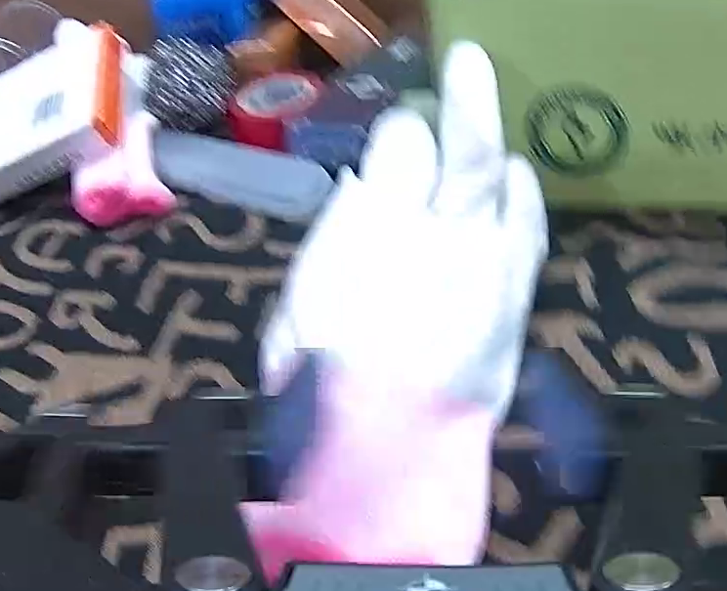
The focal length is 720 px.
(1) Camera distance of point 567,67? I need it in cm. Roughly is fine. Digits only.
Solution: 22
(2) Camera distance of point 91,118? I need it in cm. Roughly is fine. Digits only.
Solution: 29
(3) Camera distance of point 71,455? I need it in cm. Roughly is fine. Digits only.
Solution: 8
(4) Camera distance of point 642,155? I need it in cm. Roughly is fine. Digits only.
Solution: 24
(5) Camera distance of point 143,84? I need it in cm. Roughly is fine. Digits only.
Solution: 33
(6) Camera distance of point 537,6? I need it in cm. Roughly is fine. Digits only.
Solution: 21
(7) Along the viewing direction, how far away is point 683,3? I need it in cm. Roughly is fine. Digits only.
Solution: 20
